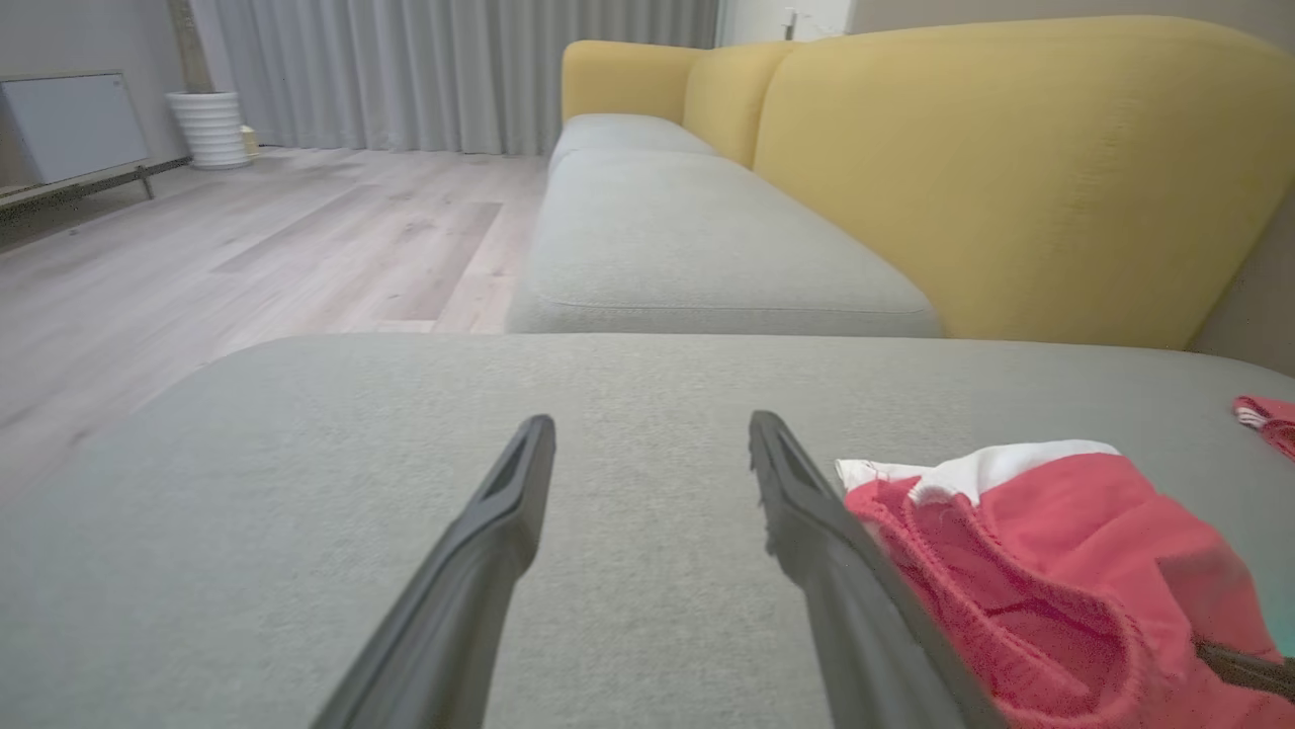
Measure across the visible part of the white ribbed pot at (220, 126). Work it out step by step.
Real size ≈ 29.5 cm
Edges: (183, 134), (242, 122)
Apparent size = √((242 − 183)² + (134 − 122)²) = 60 px
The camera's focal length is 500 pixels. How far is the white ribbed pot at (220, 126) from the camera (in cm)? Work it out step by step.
Distance = focal length × real size / apparent size = 500 × 29.5 / 60 = 245.8 cm
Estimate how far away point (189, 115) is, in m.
2.42
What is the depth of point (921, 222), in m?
0.74
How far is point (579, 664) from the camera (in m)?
0.18
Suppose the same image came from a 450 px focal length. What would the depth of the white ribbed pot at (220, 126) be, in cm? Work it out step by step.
Distance = focal length × real size / apparent size = 450 × 29.5 / 60 = 221.2 cm
